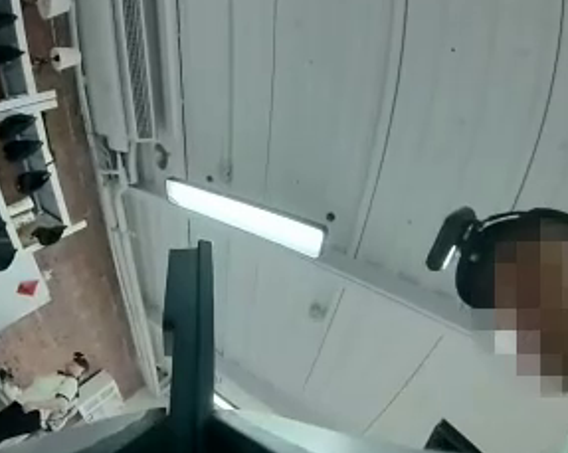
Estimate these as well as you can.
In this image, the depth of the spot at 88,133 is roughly 243.0 centimetres.
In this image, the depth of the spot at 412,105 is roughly 160.7 centimetres.
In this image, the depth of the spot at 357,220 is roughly 200.3 centimetres.
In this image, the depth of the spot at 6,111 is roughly 130.4 centimetres.
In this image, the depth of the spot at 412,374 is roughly 215.0 centimetres.
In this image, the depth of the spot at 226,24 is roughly 186.0 centimetres.
